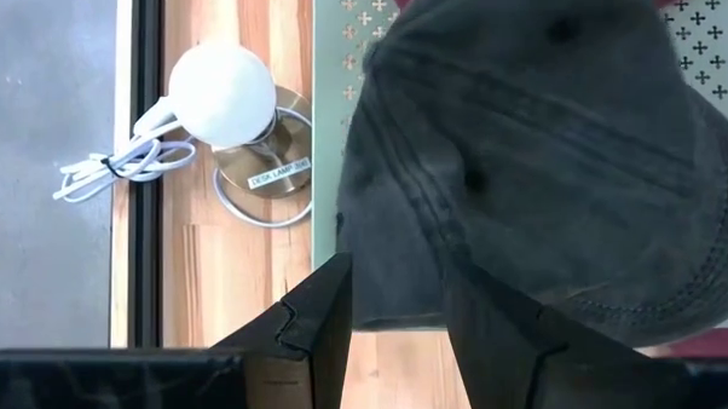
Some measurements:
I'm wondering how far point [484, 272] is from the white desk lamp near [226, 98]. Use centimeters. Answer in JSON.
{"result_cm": 17.5}
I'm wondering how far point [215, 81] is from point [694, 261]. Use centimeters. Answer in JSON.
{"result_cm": 24.8}
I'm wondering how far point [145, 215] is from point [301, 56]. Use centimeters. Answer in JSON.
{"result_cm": 19.4}
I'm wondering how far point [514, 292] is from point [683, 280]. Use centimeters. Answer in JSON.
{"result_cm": 14.6}
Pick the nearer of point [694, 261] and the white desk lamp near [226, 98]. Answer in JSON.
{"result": "point [694, 261]"}
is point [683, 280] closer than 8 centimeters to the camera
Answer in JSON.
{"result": false}
